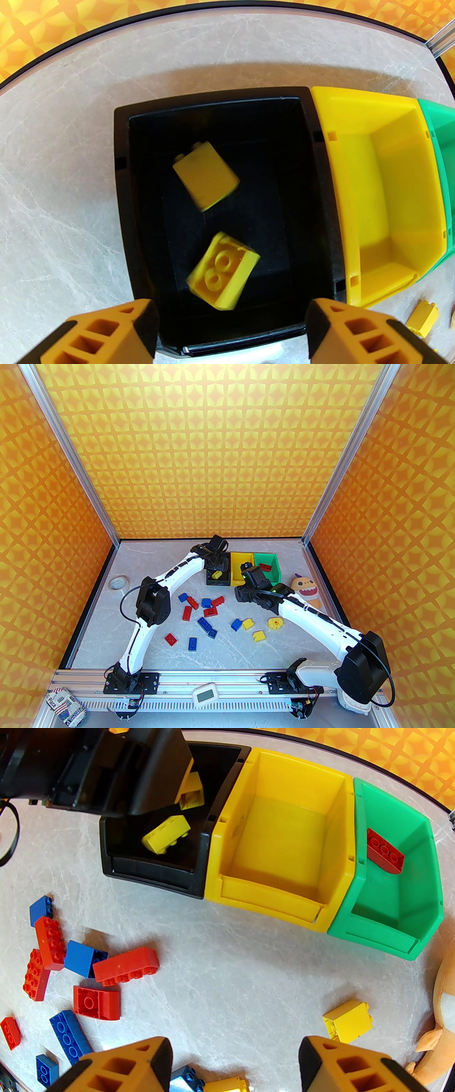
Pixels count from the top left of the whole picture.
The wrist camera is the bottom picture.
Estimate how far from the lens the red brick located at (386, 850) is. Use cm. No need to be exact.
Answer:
24
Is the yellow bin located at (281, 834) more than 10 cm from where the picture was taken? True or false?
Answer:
True.
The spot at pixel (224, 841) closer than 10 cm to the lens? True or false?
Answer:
False.
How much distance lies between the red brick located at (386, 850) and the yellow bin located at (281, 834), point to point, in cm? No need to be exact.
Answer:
14
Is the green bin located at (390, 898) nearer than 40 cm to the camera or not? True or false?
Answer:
True.
